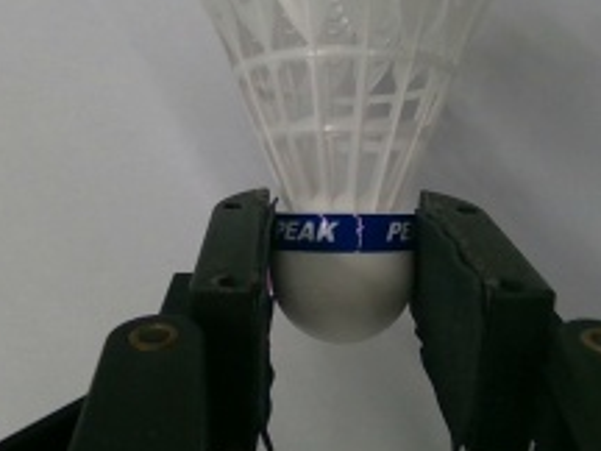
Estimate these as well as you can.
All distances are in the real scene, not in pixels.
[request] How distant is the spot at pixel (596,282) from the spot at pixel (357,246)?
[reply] 8.1 cm
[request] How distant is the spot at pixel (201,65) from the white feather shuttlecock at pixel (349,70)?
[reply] 10.4 cm
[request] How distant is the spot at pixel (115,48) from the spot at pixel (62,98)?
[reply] 2.1 cm
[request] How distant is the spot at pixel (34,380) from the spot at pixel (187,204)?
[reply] 6.0 cm
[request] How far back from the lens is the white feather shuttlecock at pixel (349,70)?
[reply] 7.3 cm
